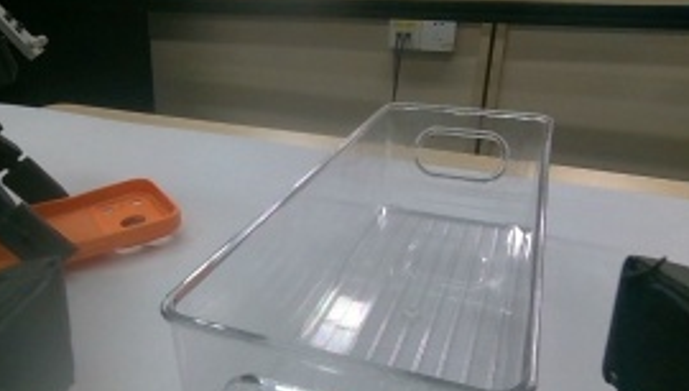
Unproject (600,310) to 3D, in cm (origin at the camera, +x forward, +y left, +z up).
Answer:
(28.8, -12.7, -5.8)

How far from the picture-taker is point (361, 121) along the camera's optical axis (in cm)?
167.4

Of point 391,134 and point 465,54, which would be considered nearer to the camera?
point 391,134

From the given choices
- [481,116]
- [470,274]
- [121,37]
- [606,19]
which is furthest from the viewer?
[121,37]

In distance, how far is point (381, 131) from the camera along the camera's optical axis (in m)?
0.352

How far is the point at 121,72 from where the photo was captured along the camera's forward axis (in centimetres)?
144.2

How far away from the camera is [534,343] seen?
14.0 centimetres

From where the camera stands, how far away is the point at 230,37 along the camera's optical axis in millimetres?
1719

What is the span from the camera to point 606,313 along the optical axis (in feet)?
0.940

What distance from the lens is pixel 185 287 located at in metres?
0.158

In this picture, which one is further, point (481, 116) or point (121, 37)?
point (121, 37)

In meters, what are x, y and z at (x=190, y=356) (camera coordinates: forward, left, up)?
(0.151, 0.044, -0.046)

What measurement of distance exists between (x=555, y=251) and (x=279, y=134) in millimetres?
358

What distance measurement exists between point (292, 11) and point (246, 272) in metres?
1.142

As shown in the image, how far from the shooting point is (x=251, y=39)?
5.579ft

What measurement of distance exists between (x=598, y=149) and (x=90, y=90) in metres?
1.358

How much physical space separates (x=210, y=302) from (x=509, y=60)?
147.0cm
